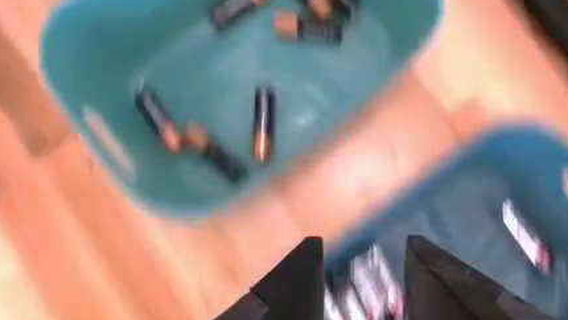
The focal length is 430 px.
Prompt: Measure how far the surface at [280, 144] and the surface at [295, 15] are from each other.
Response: 9.0 cm

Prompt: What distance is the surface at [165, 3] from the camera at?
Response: 29.1 cm

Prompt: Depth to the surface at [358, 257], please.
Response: 27.6 cm

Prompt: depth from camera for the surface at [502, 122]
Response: 29.3 cm

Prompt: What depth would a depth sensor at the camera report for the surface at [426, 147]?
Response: 29.5 cm

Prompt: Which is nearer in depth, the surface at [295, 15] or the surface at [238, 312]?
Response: the surface at [238, 312]

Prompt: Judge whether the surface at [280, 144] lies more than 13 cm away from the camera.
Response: yes

